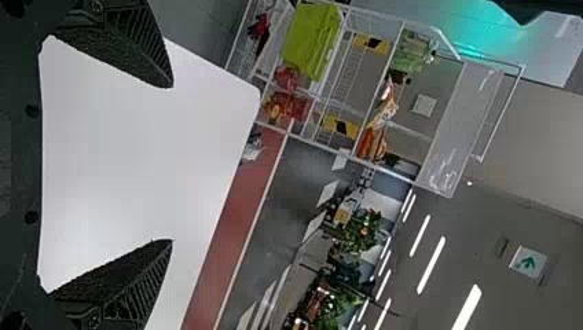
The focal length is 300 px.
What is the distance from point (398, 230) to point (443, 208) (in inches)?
98.77

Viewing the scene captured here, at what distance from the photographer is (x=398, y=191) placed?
9.79 meters

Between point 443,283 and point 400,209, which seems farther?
point 400,209

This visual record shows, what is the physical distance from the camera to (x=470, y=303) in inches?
147.54

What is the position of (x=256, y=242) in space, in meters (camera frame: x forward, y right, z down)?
(3.835, -0.454, 1.018)

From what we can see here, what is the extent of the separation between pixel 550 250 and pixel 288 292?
19.601ft

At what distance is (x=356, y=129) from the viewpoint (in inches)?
85.38

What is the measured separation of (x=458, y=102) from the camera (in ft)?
5.16

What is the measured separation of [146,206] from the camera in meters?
0.43

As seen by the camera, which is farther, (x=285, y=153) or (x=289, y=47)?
(x=285, y=153)

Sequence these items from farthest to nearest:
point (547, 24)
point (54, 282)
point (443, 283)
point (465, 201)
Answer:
point (465, 201)
point (443, 283)
point (547, 24)
point (54, 282)

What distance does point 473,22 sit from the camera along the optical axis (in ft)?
6.38

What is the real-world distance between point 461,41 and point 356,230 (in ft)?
26.71

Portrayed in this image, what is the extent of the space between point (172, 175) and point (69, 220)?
0.15m

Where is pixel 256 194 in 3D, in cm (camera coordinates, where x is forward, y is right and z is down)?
(320.6, -37.9, 33.2)

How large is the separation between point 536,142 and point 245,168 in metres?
2.14

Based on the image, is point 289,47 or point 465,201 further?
point 465,201

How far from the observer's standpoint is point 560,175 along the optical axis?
178.9cm

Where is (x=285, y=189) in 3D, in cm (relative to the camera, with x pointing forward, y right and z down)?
(405.0, -8.7, 34.5)

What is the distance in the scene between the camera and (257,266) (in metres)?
4.29

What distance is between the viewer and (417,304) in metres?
5.97

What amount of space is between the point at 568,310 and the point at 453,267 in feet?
9.32

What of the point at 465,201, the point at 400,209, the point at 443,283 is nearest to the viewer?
the point at 443,283
